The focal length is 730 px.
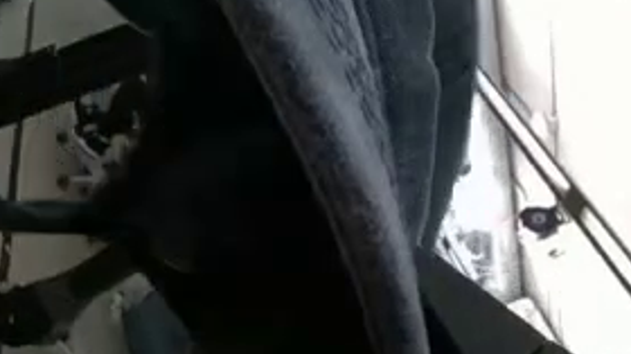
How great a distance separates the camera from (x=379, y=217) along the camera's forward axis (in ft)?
0.27

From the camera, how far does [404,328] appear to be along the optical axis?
0.263 ft

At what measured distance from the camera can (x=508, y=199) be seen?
5.62 m

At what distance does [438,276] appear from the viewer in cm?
9.3

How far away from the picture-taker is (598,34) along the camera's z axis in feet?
12.84

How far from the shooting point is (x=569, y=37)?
4.21 m

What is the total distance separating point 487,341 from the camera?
0.07m

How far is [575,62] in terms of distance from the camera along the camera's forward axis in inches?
167.40

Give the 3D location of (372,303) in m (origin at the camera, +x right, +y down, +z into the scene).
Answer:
(0.006, 0.014, 0.082)

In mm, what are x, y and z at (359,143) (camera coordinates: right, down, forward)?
(5, -4, 83)

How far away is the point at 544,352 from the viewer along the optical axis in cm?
7.2
